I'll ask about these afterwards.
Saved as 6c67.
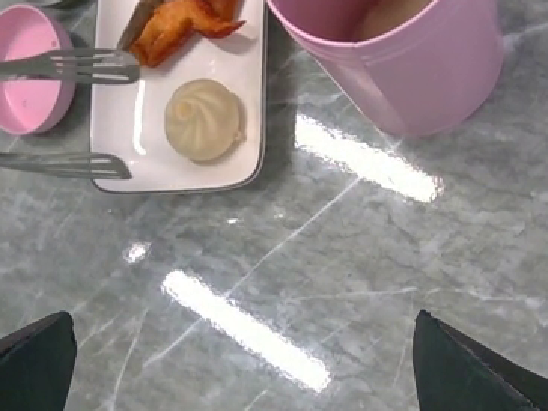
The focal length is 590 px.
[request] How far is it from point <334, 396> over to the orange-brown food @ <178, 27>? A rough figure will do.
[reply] 30 cm
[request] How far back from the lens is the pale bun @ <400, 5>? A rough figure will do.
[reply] 41 cm
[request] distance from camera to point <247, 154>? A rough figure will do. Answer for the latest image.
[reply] 44 cm
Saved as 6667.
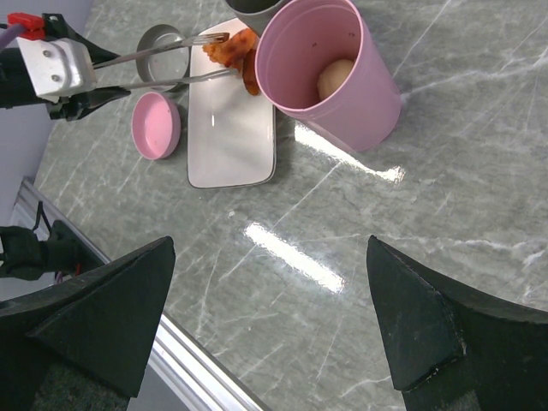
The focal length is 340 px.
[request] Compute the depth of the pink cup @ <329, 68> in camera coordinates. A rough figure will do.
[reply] 40 cm
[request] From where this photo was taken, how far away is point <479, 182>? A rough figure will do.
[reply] 35 cm
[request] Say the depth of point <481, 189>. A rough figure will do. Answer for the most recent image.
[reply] 35 cm
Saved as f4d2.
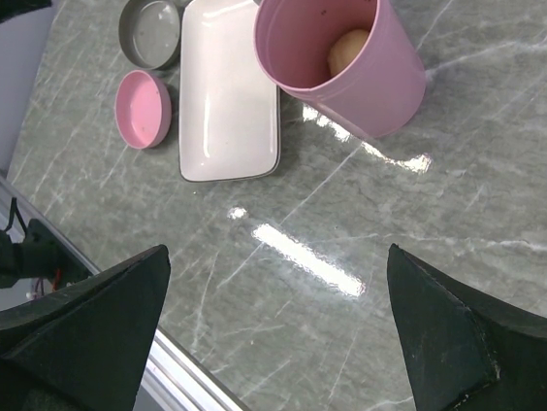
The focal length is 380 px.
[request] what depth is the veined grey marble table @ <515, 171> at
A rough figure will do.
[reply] 33 cm
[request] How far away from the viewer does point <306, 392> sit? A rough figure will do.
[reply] 43 cm
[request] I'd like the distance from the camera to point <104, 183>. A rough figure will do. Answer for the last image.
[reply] 65 cm
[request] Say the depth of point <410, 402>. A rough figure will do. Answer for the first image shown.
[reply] 38 cm
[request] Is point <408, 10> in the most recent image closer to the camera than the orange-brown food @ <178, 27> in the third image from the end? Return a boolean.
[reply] true
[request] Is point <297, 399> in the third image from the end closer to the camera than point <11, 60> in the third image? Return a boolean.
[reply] true
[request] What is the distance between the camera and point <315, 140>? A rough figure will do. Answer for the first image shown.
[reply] 44 cm
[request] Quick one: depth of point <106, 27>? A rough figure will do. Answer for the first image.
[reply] 50 cm
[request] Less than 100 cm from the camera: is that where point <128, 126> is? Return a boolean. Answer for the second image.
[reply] true
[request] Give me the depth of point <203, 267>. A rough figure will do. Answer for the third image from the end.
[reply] 46 cm
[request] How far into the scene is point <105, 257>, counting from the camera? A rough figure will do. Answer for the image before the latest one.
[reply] 65 cm
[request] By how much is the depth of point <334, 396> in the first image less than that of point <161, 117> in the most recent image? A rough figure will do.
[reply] 13 cm
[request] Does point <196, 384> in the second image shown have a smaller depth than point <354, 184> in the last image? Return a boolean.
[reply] false
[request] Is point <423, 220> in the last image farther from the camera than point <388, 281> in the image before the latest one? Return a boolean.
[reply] true
